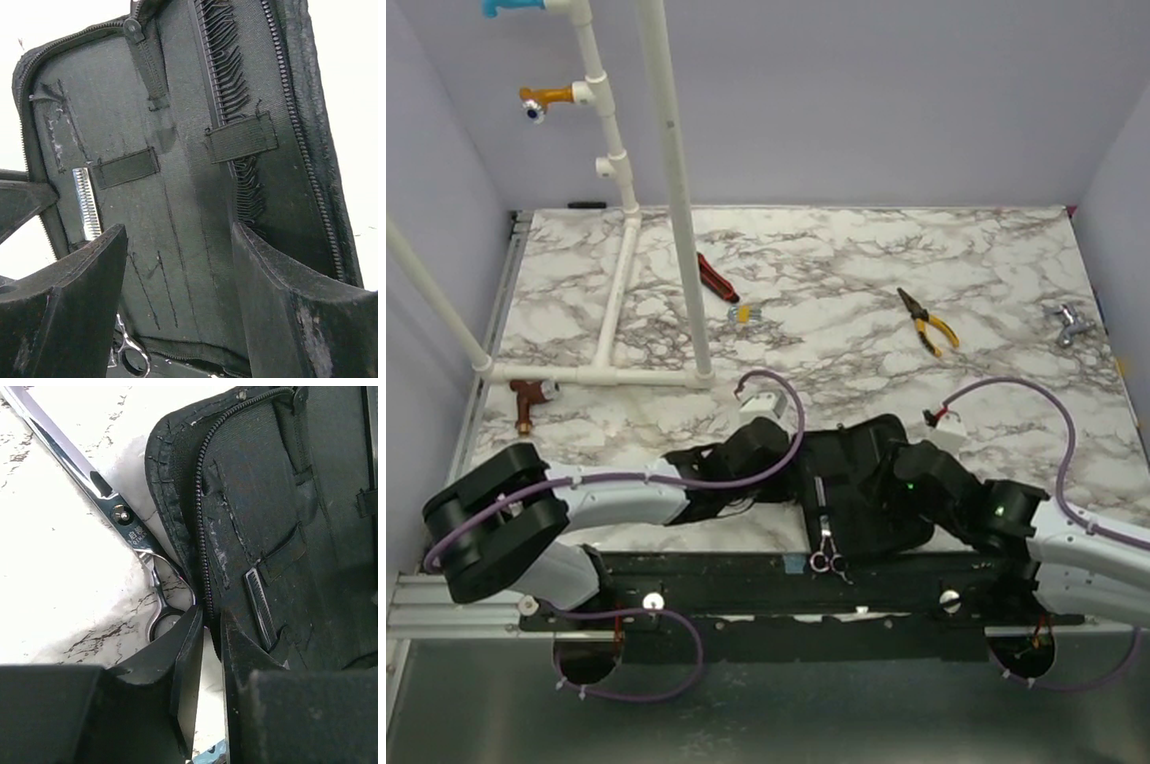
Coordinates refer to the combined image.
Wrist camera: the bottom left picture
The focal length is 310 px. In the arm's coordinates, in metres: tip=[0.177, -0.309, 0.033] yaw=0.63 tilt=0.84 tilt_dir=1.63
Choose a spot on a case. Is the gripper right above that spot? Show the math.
Case: pixel (283, 489)
Spot straight below the gripper: (209, 617)
Error right in the picture ~ 0.052 m
Error up in the picture ~ 0.063 m
Picture right, in the arm's axes = (cos(yaw), sin(yaw)) = (cos(0.63), sin(0.63)) = (0.808, 0.589)
Picture up, in the arm's axes = (-sin(yaw), cos(yaw)) = (-0.589, 0.808)
Move = error right * picture right + error up * picture up = 0.052 * (0.808, 0.589) + 0.063 * (-0.589, 0.808) = (0.005, 0.082) m
Goal = tip + move = (0.177, -0.309) + (0.005, 0.082) = (0.182, -0.227) m
Distance to move = sqrt(0.005**2 + 0.082**2) = 0.082 m
Lined up (within 0.02 m)? 0.082 >= 0.02, so no
